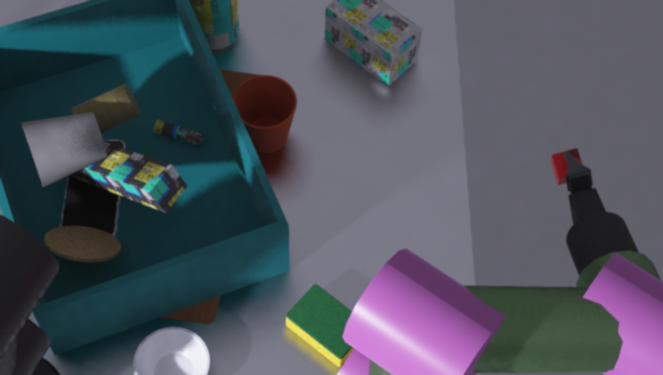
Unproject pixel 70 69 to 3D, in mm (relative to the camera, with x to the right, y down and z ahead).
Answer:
(-356, -160, 1541)

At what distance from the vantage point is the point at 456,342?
1.013m

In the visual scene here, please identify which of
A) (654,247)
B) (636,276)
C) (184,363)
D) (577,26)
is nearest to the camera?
(636,276)

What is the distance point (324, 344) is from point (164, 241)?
0.251m

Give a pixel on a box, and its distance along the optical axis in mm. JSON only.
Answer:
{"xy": [373, 37], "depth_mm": 1497}

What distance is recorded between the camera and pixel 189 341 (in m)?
1.335

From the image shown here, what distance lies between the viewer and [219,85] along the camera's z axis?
4.574 feet

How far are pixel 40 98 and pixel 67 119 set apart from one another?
20.0 centimetres

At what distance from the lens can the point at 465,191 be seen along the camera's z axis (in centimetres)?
146.7

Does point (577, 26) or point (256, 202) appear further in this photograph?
point (577, 26)

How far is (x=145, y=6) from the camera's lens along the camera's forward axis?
1.493 meters

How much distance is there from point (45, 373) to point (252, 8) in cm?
60.2

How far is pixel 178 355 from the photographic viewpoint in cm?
134.1

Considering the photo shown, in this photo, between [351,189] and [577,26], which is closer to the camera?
[351,189]

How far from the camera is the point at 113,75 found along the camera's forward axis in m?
1.540

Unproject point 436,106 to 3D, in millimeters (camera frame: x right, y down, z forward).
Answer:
(142, -110, 1531)

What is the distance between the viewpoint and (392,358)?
1039 millimetres

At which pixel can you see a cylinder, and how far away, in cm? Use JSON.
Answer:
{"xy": [111, 108], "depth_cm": 138.5}

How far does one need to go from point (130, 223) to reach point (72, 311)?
7.50 inches
